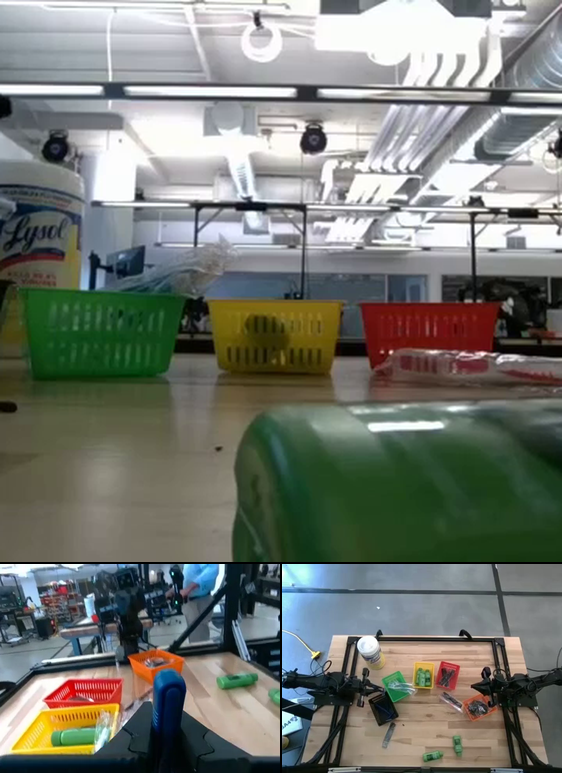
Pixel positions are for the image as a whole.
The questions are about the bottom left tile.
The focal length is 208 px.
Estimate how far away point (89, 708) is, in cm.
40.5
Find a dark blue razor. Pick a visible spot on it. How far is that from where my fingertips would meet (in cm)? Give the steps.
Where the fingertips would meet: at (160, 717), depth ~ 11.0 cm
Dark blue razor: at (168, 701), depth ~ 7.2 cm
Ahead = object depth - fingertip depth = 7.2 - 11.0 = -3.8 cm
Right of the fingertips ~ -0.1 cm
Down from the fingertips ~ -1.2 cm
Total distance = sqrt(ahead**2 + right**2 + down**2) = sqrt((-3.8)**2 + (-0.1)**2 + (-1.2)**2) = 4.0 cm
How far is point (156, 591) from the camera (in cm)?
56.4
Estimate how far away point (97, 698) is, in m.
0.54
